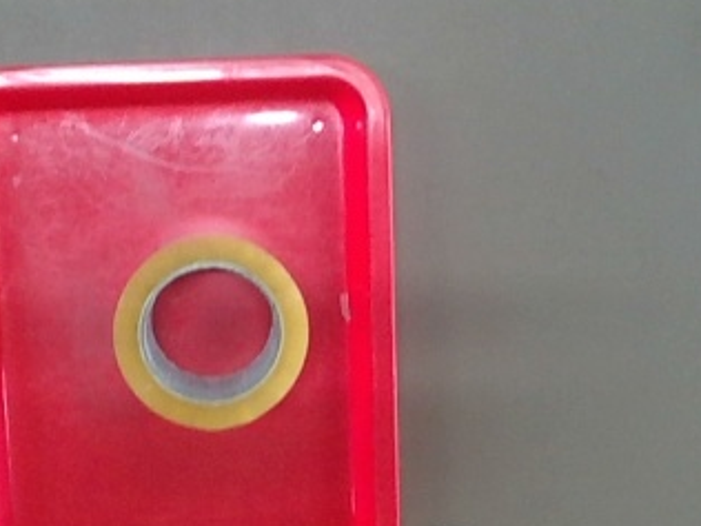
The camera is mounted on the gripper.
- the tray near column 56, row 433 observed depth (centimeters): 53.1
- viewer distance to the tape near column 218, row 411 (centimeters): 49.4
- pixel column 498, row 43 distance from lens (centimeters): 54.6
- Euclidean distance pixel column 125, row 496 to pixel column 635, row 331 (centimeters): 34.5
